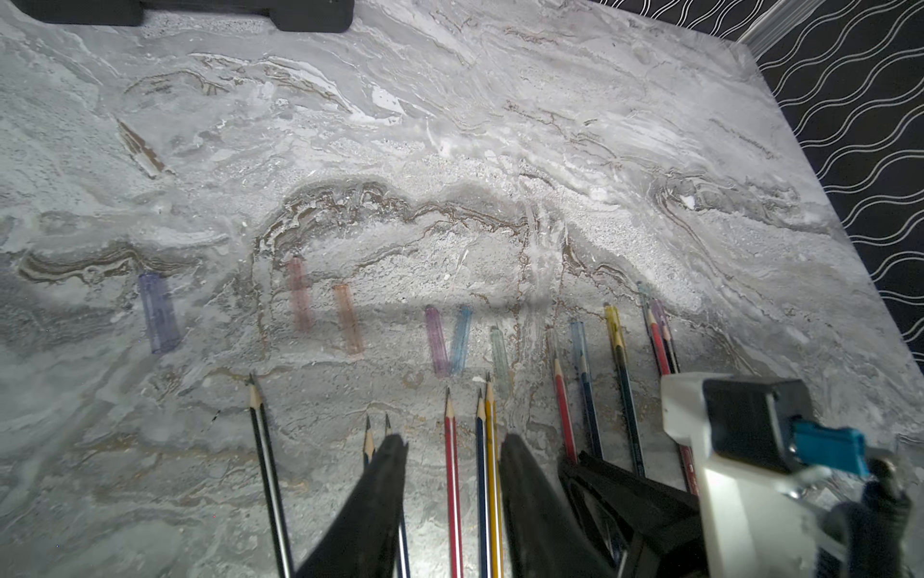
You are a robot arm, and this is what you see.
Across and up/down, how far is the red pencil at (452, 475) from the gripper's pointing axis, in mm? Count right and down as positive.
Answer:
-1, 113
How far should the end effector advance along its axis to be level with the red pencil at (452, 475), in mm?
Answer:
68
